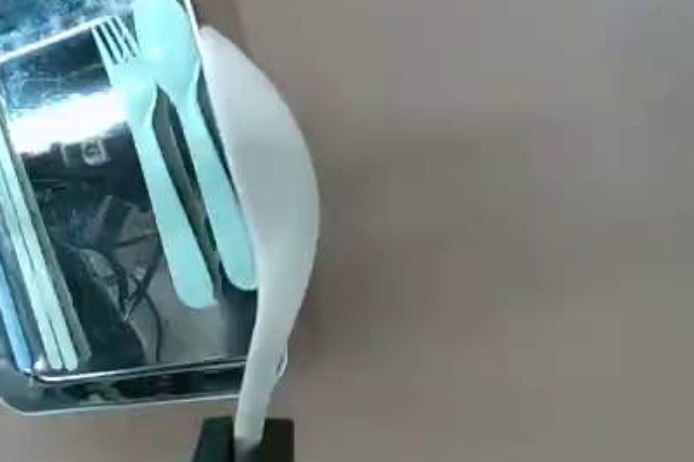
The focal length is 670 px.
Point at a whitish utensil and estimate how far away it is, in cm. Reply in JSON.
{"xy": [116, 44], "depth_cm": 34.4}
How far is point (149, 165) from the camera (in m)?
0.354
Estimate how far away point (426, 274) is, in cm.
32.2
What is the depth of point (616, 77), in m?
0.276
